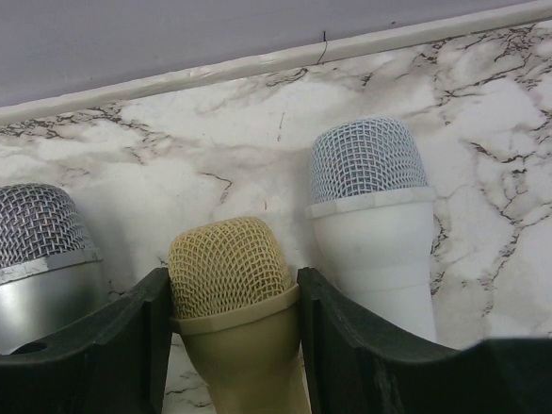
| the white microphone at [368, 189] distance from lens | 12.8 centimeters |
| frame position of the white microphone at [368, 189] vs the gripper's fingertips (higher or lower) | Higher |
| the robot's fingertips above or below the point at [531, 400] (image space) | Above |
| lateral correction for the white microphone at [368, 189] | Right |
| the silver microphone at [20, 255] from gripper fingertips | 7.8 centimeters |
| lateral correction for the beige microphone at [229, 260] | 0.2 centimeters to the left |
